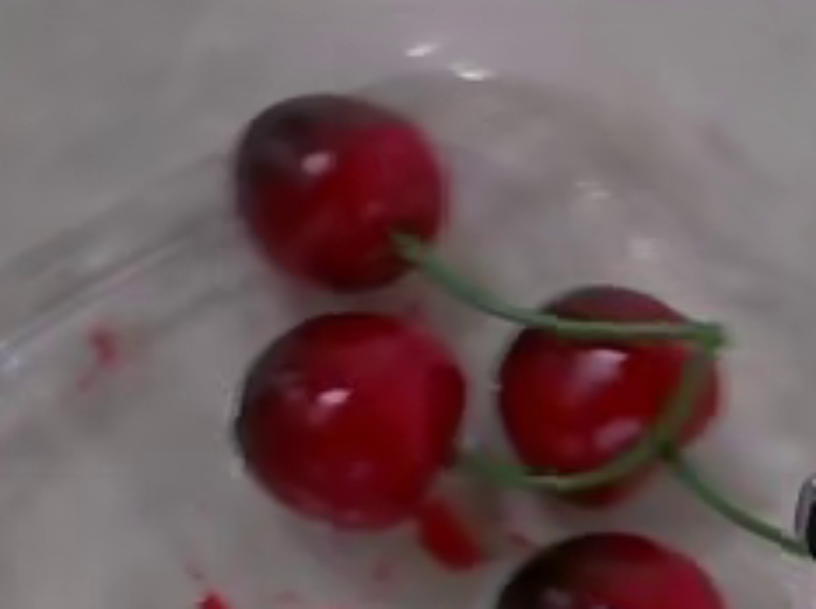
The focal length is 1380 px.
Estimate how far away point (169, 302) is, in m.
0.20
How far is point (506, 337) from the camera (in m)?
0.20
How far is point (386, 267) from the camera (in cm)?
18.9
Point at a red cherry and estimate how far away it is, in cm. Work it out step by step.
Location: (334, 173)
Endpoints: (236, 194), (446, 194)
Span in pixels = 446 - 236 = 210 px
True span ≈ 2.9 cm
Depth = focal length × true span / span in pixels = 1380 × 2.9 / 210 = 19.1 cm
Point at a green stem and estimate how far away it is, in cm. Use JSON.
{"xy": [691, 477], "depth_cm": 19.1}
